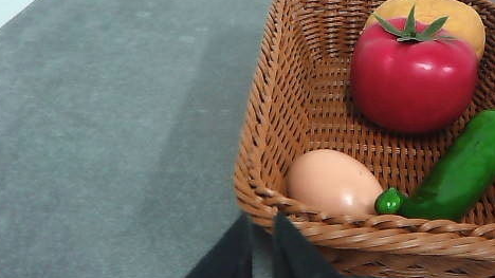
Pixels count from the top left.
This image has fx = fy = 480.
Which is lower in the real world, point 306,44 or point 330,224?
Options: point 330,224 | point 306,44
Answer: point 306,44
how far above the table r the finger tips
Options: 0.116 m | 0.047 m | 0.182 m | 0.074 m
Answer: 0.116 m
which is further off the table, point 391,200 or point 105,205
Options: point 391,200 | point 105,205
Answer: point 391,200
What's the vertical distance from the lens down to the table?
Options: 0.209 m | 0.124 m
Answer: 0.209 m
